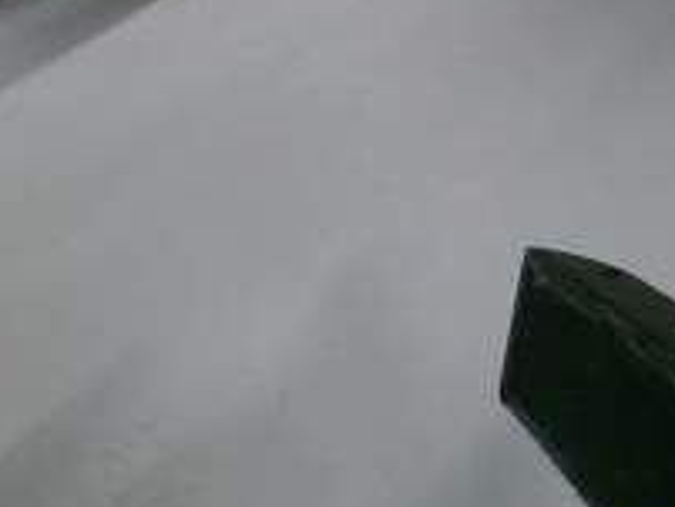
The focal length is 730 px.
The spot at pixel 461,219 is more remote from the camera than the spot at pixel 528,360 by 6 cm.
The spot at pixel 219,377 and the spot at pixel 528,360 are 6 cm apart.
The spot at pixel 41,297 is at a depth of 13 cm.
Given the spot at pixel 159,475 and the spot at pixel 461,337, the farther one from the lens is the spot at pixel 461,337.
